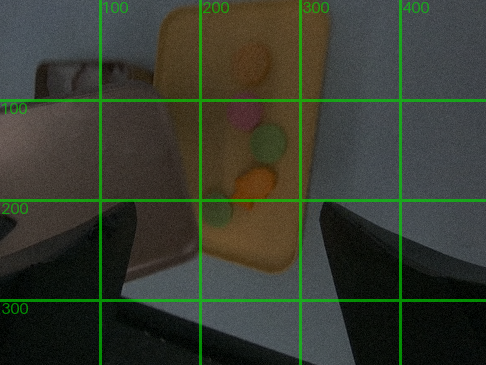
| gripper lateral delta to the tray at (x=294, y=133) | Right 0.07 m. |
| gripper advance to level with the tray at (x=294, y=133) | 0.18 m. |
